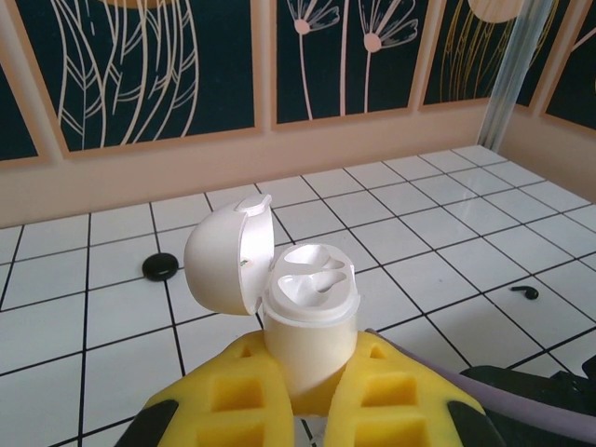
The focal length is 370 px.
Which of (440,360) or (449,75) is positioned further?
(449,75)

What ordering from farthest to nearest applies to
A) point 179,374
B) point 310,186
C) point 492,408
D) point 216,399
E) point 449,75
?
point 449,75
point 310,186
point 179,374
point 492,408
point 216,399

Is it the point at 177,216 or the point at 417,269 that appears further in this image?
the point at 177,216

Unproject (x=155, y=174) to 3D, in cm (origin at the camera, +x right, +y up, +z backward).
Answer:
(-24.9, 9.0, -65.2)

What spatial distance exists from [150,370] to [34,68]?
436 millimetres

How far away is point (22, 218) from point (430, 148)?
2.794 feet

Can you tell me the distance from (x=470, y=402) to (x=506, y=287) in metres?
0.531

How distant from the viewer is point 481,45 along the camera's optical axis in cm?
79.5

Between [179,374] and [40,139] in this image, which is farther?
[40,139]

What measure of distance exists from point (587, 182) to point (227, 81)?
75.9cm

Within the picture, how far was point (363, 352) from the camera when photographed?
0.080 m

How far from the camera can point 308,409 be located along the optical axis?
7.8 cm

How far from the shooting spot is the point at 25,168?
1.844 feet

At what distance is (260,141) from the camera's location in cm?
70.0

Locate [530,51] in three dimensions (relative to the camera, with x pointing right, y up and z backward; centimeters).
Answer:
(51.9, 38.6, -80.8)

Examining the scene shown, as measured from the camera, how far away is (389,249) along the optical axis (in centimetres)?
58.0

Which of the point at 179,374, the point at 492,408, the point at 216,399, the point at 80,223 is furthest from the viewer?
the point at 80,223

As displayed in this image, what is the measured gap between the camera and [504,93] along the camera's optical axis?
87.3 cm

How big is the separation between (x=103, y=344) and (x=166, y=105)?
1.234ft

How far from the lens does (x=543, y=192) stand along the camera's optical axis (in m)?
0.743

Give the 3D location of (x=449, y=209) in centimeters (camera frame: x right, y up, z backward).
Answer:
(28.4, 3.1, -68.0)

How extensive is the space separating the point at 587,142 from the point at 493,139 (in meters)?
0.210

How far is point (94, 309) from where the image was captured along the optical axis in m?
0.463
